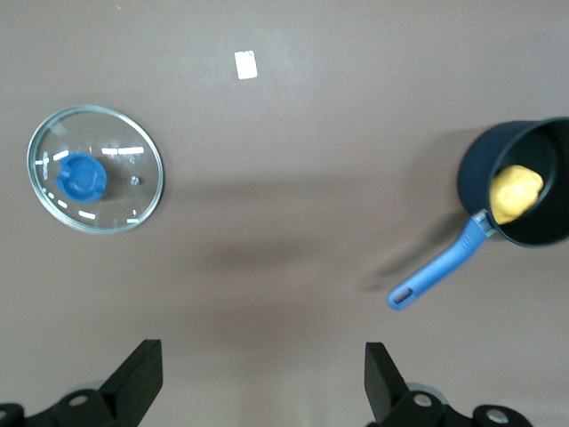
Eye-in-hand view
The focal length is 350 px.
The potato @ (516, 192) lies at roughly 45.7 centimetres from the camera.
The pot @ (533, 227) lies at roughly 48.2 centimetres from the camera.
Pixel (201, 401) lies at roughly 58.4 centimetres from the camera.
Pixel (158, 220) lies at roughly 48.6 centimetres from the camera.
Pixel (507, 386) lies at roughly 62.5 centimetres from the camera.
The small white tag @ (246, 65) lies at roughly 43.7 centimetres from the camera.
Taking depth into account, the small white tag @ (246, 65) and pixel (507, 386) are 70.3 centimetres apart.
